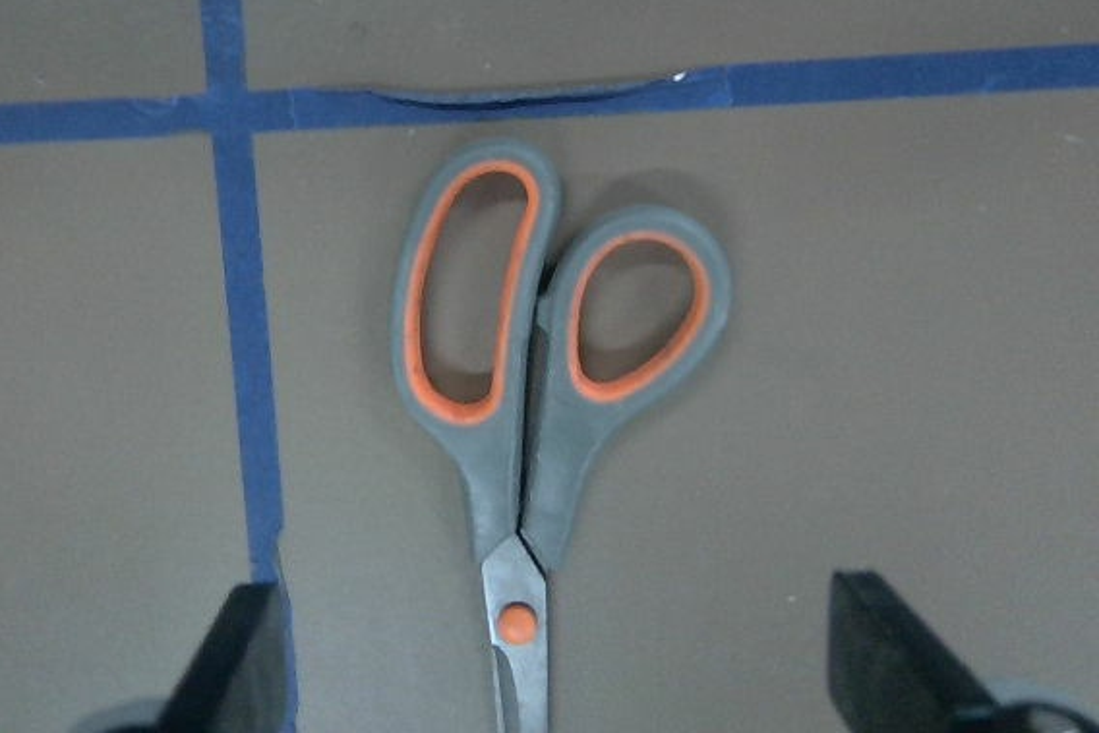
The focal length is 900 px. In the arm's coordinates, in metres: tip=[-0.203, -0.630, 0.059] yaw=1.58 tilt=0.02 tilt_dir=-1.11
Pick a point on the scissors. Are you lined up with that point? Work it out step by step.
Scissors: at (521, 499)
Going straight down, the gripper lands at: (540, 481)
Offset right in the picture ~ -0.005 m
Offset up in the picture ~ -0.007 m
Picture right, in the arm's axes = (cos(yaw), sin(yaw)) = (cos(1.58), sin(1.58)) = (-0.009, 1.000)
Picture up, in the arm's axes = (-sin(yaw), cos(yaw)) = (-1.000, -0.009)
Move = offset right * picture right + offset up * picture up = -0.005 * (-0.009, 1.000) + (-0.007) * (-1.000, -0.009) = (0.007, -0.005) m
New position = tip + move = (-0.203, -0.630) + (0.007, -0.005) = (-0.196, -0.635) m
Distance to move = sqrt(0.007**2 + (-0.005)**2) = 0.009 m
Lined up (within 0.02 m)? 0.009 < 0.02, so yes
